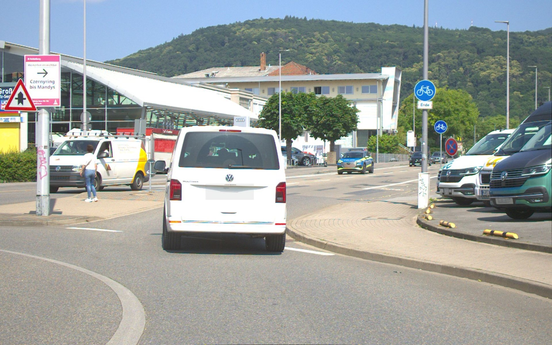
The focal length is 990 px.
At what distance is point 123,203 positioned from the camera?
27861 millimetres

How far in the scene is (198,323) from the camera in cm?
862

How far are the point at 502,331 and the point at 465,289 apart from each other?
276cm

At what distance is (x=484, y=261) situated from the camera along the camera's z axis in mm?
13721

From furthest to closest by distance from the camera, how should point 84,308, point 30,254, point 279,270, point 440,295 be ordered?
point 30,254 > point 279,270 > point 440,295 > point 84,308

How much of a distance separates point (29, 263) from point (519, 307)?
616cm

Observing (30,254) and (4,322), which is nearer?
(4,322)

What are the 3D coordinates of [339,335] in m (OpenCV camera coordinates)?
(0.55, 1.39, 8.25)

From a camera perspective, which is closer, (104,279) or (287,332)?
(287,332)

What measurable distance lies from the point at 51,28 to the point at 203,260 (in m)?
10.6

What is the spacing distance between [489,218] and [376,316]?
11031 mm

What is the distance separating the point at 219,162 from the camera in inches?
572

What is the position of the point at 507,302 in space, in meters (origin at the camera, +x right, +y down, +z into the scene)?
(2.52, 1.43, 10.63)

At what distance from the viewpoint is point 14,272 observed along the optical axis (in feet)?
37.5

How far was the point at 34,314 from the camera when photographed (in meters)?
8.72

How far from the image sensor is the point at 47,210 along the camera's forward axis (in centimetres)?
2561

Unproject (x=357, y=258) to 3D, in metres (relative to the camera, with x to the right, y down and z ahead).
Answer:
(1.26, 1.36, 15.00)

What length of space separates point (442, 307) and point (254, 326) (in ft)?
7.93

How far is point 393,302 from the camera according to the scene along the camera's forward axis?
33.7ft

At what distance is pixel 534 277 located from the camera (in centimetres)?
1183

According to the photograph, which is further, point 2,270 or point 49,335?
point 2,270

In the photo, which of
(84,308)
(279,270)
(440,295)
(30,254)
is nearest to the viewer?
(84,308)

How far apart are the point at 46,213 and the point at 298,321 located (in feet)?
55.3
